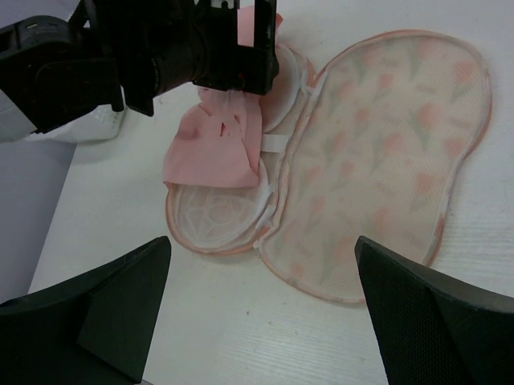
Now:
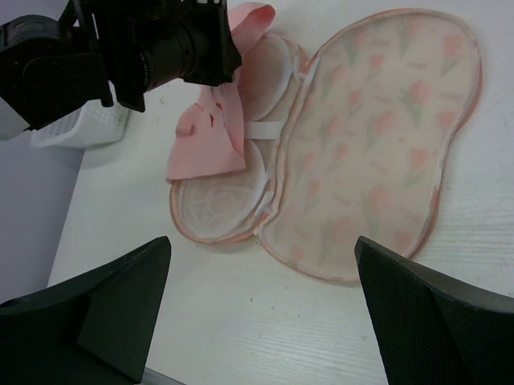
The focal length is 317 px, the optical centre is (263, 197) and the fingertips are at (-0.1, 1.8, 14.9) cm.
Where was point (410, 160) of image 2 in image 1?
[416, 185]
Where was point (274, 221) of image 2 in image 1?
[275, 236]
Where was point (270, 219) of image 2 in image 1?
[270, 233]
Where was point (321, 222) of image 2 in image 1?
[324, 241]
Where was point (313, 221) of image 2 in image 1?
[316, 239]
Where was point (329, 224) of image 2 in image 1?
[332, 244]
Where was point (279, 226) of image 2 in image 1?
[279, 241]
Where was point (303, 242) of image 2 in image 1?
[304, 259]
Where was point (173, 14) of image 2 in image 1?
[187, 18]
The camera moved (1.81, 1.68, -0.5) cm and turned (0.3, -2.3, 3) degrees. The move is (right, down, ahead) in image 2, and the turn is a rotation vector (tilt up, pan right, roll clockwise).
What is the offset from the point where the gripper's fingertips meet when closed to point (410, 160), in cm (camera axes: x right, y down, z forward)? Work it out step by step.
In image 1: (416, 185)
Lens distortion: small
With the camera's turn undone = (416, 185) rotated by (-0.3, 2.3, -3) degrees = (431, 178)
Shift in x = 431 - 410 = 21 px
Pixels from centre = 431 - 263 = 168 px
Depth = (focal length × move right - pixels from centre × move ahead) / shift = (317 × 1.81 - 168 × (-0.5)) / 21 = (573.77 - (-84)) / 21 = 657.77 / 21 = 31.3 cm
Right of the camera = (x - centre x) × depth / focal length = (410 - 263) × 31.3 / 317 = 14.5 cm
Down from the camera = (y - centre y) × depth / focal length = (160 - 197) × 31.3 / 317 = -3.7 cm
Offset = (right, down, depth) - fingertips = (14.5, -3.7, 31.3) - (-0.1, 1.8, 14.9) = (14.6, -5.5, 16.4) cm
Would the fingertips close on that exact spot? no
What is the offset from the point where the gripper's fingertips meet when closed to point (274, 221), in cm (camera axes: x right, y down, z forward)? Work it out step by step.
In image 1: (275, 236)
Lens distortion: small
With the camera's turn undone = (275, 236) rotated by (-0.3, 2.3, -3) degrees = (290, 237)
Shift in x = 290 - 274 = 16 px
Pixels from centre = 290 - 263 = 27 px
Depth = (focal length × move right - pixels from centre × move ahead) / shift = (317 × 1.81 - 27 × (-0.5)) / 16 = (573.77 - (-13.5)) / 16 = 587.27 / 16 = 36.7 cm
Right of the camera = (x - centre x) × depth / focal length = (274 - 263) × 36.7 / 317 = 1.3 cm
Down from the camera = (y - centre y) × depth / focal length = (221 - 197) × 36.7 / 317 = 2.8 cm
Offset = (right, down, depth) - fingertips = (1.3, 2.8, 36.7) - (-0.1, 1.8, 14.9) = (1.4, 1.0, 21.8) cm
Would the fingertips close on that exact spot? no
